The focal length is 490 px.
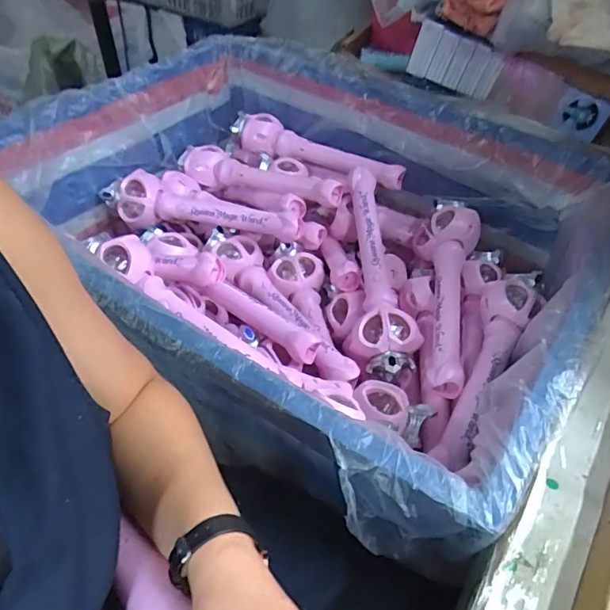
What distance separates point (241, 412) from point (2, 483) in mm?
287

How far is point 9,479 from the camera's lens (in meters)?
0.21

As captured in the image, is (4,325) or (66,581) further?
(66,581)

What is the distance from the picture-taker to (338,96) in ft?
2.95

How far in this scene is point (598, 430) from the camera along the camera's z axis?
1.444 feet

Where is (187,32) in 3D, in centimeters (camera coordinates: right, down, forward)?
(-43.5, -100.9, 182.7)

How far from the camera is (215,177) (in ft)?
3.08

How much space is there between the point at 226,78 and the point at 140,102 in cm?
20.6

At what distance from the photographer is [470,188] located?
83.2cm

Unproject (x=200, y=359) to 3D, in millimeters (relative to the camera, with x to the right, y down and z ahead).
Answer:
(-98, 51, 465)

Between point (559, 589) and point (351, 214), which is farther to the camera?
point (351, 214)

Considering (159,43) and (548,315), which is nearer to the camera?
(548,315)

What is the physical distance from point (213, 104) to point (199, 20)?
3.235ft

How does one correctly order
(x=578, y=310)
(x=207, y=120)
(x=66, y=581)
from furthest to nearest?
(x=207, y=120), (x=578, y=310), (x=66, y=581)

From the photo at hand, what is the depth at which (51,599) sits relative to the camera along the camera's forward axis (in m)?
0.24

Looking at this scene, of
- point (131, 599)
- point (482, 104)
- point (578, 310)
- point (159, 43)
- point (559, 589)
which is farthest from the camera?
point (159, 43)

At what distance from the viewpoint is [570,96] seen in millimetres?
761

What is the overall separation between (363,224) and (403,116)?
7.88 inches

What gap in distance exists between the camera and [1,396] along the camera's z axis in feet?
0.70

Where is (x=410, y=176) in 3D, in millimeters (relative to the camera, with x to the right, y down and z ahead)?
(191, -233, 894)

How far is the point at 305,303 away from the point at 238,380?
365 mm

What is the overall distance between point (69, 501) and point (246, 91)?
89.5 centimetres

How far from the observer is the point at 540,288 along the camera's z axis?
0.73 metres
